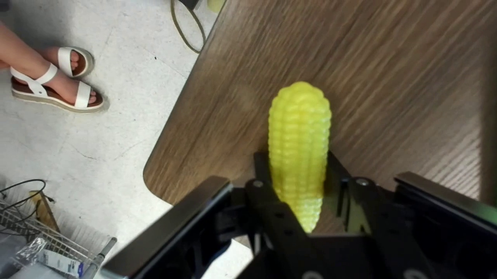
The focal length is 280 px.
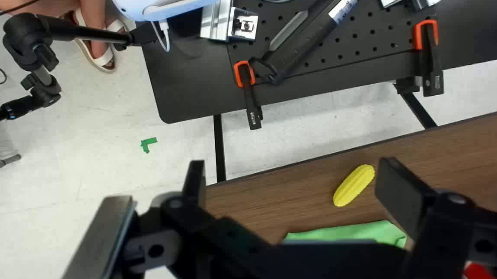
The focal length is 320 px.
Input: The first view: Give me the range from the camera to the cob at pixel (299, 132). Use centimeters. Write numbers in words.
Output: Fifteen centimetres
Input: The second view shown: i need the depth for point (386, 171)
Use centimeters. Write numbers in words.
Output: Fifteen centimetres
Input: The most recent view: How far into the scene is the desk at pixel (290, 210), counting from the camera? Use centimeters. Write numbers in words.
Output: Sixty-two centimetres
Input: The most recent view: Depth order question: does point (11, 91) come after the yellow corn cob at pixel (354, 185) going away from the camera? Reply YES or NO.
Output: YES
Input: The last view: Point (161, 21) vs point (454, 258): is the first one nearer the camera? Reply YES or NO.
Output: NO
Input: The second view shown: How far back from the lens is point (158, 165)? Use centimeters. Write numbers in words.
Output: One hundred forty-two centimetres
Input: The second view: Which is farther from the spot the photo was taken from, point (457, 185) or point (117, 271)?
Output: Point (457, 185)
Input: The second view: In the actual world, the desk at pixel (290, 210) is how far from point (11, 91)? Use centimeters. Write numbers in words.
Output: One hundred thirty-eight centimetres
